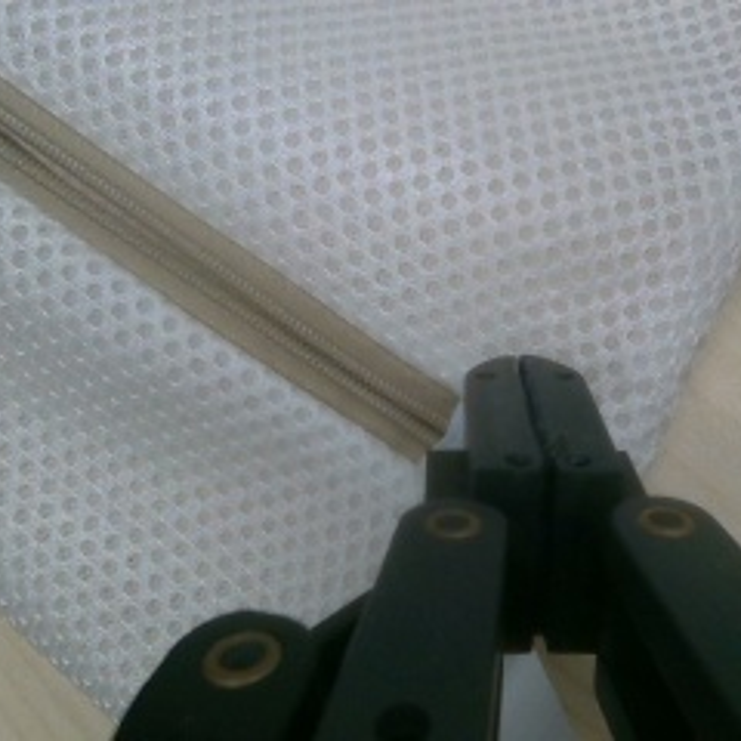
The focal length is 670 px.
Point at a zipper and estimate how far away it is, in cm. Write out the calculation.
Location: (254, 307)
Edge pixels: (101, 248), (147, 182)
Apparent size = √((147 − 101)² + (248 − 182)²) = 80 px
Physical size ≈ 1.2 cm
Distance = focal length × physical size / apparent size = 670 × 1.2 / 80 = 10.1 cm
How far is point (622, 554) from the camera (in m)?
0.063
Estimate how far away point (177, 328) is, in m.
0.096
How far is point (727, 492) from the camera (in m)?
0.113
